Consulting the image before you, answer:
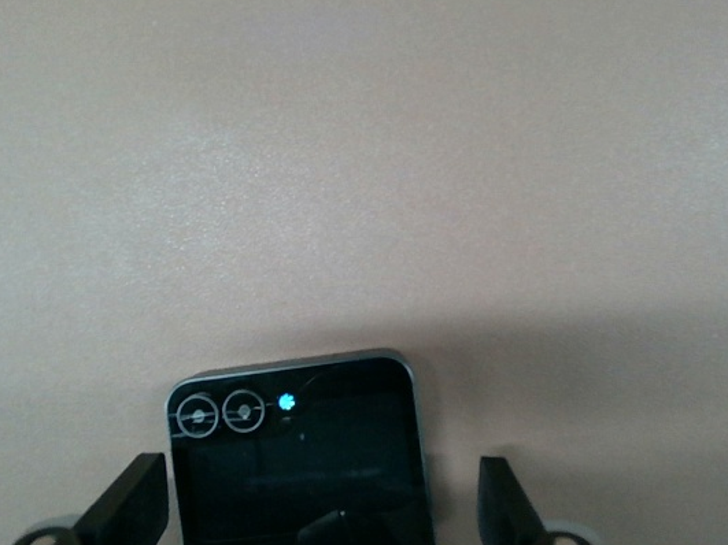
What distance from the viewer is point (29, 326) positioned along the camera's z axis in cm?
17.0

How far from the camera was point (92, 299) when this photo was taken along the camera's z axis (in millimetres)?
169

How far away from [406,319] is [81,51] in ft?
0.449

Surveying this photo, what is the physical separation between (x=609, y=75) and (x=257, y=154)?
113mm

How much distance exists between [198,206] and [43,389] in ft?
0.255

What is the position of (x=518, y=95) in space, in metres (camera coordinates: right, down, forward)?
(0.048, -0.056, 0.166)

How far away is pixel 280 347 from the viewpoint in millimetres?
166

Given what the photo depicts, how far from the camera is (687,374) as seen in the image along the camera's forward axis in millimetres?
162

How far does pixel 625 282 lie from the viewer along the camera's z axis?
163mm

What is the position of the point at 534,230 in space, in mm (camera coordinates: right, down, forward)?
(53, -13, 164)

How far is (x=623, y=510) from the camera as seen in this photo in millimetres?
161

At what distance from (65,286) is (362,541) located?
0.403 feet

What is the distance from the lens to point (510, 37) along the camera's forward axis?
6.55 inches

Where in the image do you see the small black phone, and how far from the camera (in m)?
[306, 488], 0.157 m

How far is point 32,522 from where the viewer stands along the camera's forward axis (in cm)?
16.8
